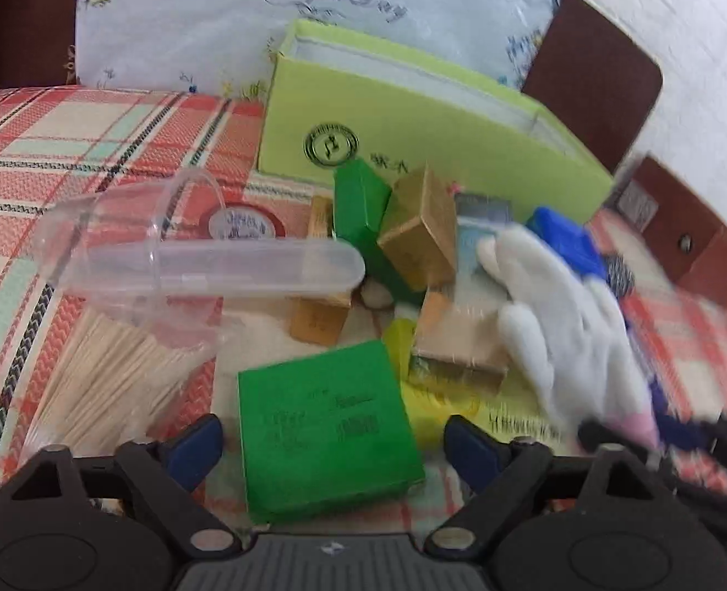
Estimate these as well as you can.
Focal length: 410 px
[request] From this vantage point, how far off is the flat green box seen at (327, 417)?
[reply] 13.8 cm.
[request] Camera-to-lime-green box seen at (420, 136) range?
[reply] 25.8 cm.
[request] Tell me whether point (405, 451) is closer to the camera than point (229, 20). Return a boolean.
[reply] True
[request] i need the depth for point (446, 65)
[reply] 35.8 cm.
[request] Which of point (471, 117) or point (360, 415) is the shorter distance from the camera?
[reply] Point (360, 415).
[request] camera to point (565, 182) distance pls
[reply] 28.6 cm.
